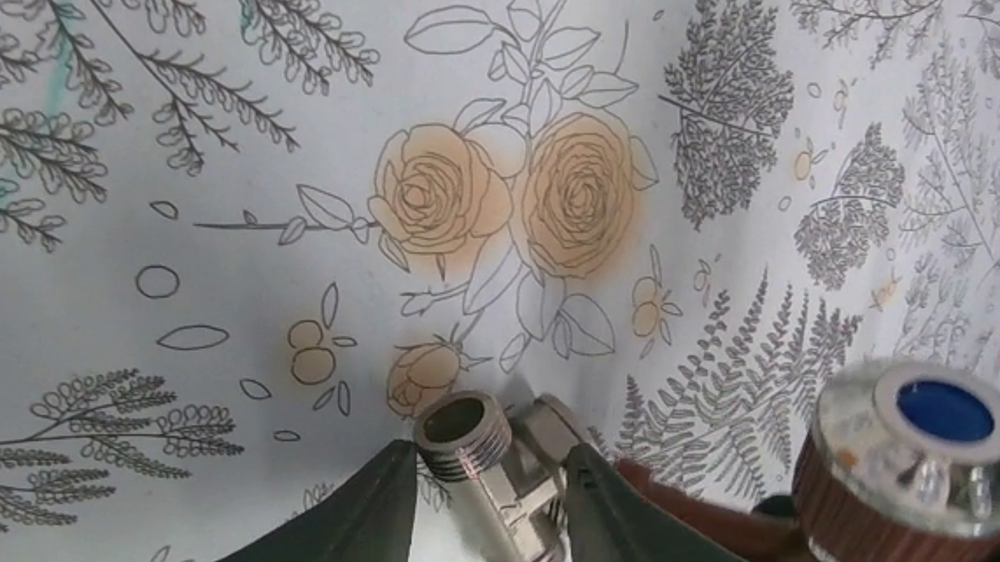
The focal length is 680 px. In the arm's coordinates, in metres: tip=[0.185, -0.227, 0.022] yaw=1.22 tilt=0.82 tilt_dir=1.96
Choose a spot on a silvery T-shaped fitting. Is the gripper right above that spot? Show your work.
Silvery T-shaped fitting: at (494, 459)
Spot straight below the gripper: (487, 456)
Offset right in the image ≈ 0.002 m
Offset up in the image ≈ -0.002 m
Image right, in the arm's axes = (cos(yaw), sin(yaw)) = (cos(1.22), sin(1.22)) = (0.344, 0.939)
Image up, in the arm's axes = (-sin(yaw), cos(yaw)) = (-0.939, 0.344)
Move = offset right · image right + offset up · image up = 0.002 · (0.344, 0.939) + (-0.002) · (-0.939, 0.344) = (0.003, 0.001) m
New position = tip + move = (0.185, -0.227) + (0.003, 0.001) = (0.188, -0.226) m
Length of the move = √(0.003² + 0.001²) = 0.003 m
Lined up (within 0.02 m)? 0.003 < 0.02, so yes
